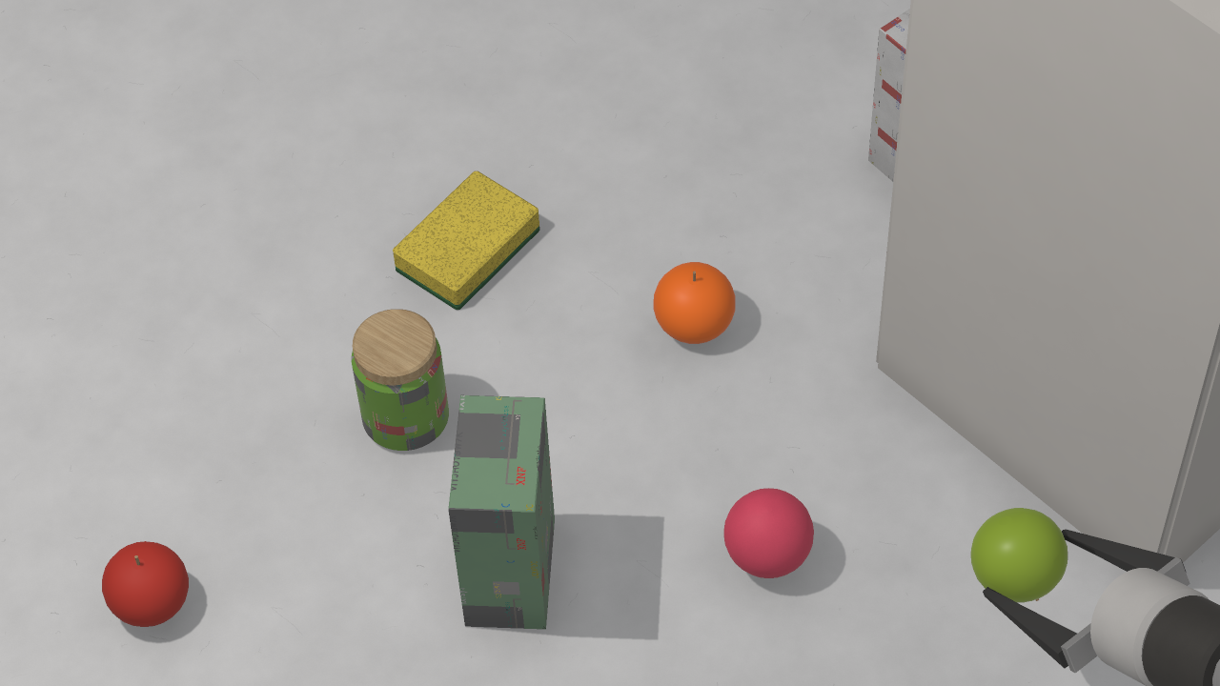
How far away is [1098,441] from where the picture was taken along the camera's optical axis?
1905mm

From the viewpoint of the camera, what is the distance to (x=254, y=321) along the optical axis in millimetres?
2137

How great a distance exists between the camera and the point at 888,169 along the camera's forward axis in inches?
86.47

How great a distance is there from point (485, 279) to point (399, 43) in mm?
275

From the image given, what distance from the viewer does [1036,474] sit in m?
2.002

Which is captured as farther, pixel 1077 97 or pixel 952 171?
pixel 952 171

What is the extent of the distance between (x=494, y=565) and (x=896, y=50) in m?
0.529

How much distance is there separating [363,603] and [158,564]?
0.155 m

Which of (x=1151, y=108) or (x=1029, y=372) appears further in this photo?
(x=1029, y=372)

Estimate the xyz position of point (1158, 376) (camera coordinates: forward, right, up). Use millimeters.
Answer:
(1795, 370, -23)

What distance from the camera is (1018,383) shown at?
1943mm

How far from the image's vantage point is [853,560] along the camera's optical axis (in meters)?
1.994

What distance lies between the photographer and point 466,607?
1.945 metres

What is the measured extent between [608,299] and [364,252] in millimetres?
206

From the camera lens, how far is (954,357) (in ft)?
6.536

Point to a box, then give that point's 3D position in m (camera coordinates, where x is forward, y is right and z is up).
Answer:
(502, 511), at (1.833, -0.074, -0.116)

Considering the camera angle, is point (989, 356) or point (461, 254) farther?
point (461, 254)

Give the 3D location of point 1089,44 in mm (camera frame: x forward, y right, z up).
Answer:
(1632, 295, 183)

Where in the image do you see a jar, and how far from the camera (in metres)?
[399,379], 1.981 metres
